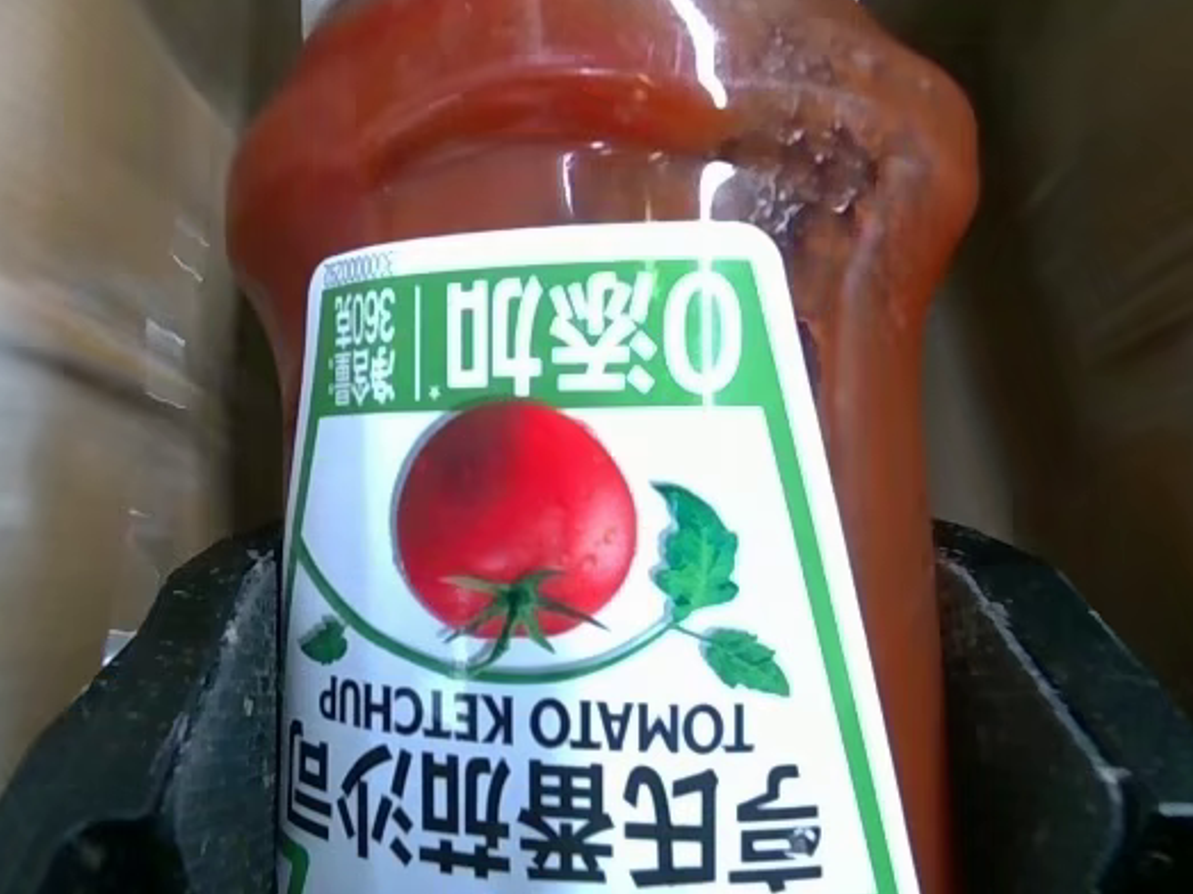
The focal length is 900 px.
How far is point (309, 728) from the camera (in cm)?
7.1
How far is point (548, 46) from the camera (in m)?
0.06
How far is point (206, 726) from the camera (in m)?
0.06
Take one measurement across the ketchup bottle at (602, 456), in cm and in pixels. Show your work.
Physical span ≈ 5.0 cm
Endpoints: (290, 456), (922, 456)
Span in pixels = 922 - 290 = 632 px
